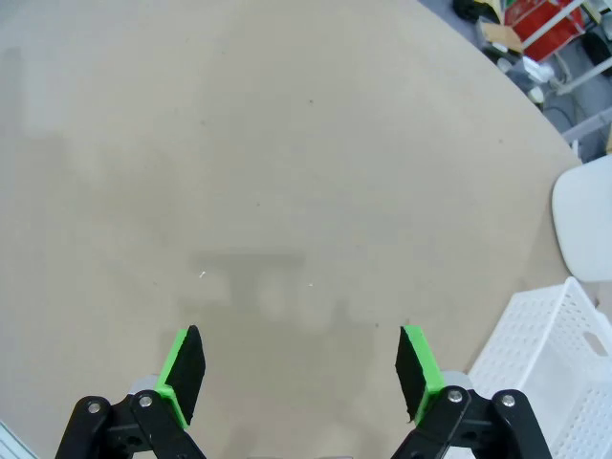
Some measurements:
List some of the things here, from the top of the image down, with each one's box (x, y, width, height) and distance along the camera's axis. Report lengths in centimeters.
- cardboard box: [480, 22, 43, 32]; 138.7 cm
- white chair: [552, 156, 60, 126]; 26.6 cm
- white plastic basket: [470, 277, 142, 182]; 28.6 cm

